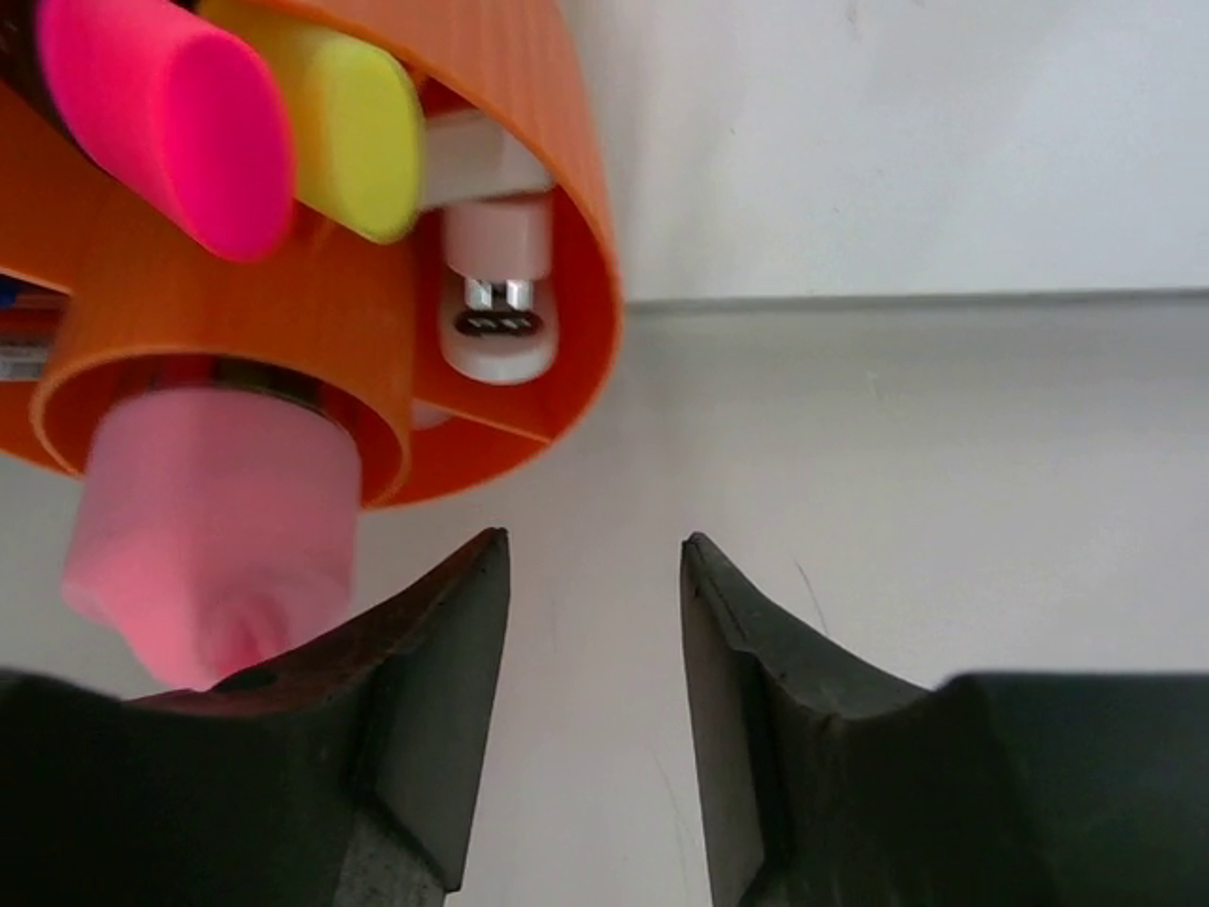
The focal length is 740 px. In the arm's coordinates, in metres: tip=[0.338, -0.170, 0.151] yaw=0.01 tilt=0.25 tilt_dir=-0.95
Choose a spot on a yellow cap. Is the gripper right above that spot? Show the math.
Yellow cap: at (350, 95)
Going straight down, the gripper lands at: (567, 359)
Gap right in the picture ≈ -0.023 m
Gap up in the picture ≈ 0.078 m
Picture right, in the arm's axes = (cos(yaw), sin(yaw)) = (cos(0.01), sin(0.01)) = (1.000, 0.010)
Picture up, in the arm's axes = (-sin(yaw), cos(yaw)) = (-0.010, 1.000)
Move = gap right * picture right + gap up * picture up = -0.023 * (1.000, 0.010) + 0.078 * (-0.010, 1.000) = (-0.024, 0.078) m
New position = tip + move = (0.338, -0.170) + (-0.024, 0.078) = (0.314, -0.092) m
Distance to move = sqrt((-0.024)^2 + 0.078^2) = 0.082 m
Lined up (within 0.02 m)? 0.082 >= 0.02, so no
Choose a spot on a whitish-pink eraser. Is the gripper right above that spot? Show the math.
Whitish-pink eraser: at (216, 520)
Going straight down, the gripper lands at: (567, 359)
Gap right in the picture ≈ -0.054 m
Gap up in the picture ≈ 0.042 m (as if seen from straight overhead; perspective puts the point's pixel below the landing spot)
Picture right, in the arm's axes = (cos(yaw), sin(yaw)) = (cos(0.01), sin(0.01)) = (1.000, 0.010)
Picture up, in the arm's axes = (-sin(yaw), cos(yaw)) = (-0.010, 1.000)
Move = gap right * picture right + gap up * picture up = -0.054 * (1.000, 0.010) + 0.042 * (-0.010, 1.000) = (-0.054, 0.041) m
New position = tip + move = (0.338, -0.170) + (-0.054, 0.041) = (0.284, -0.129) m
Distance to move = sqrt((-0.054)^2 + 0.041^2) = 0.068 m
Lined up (within 0.02 m)? 0.068 >= 0.02, so no
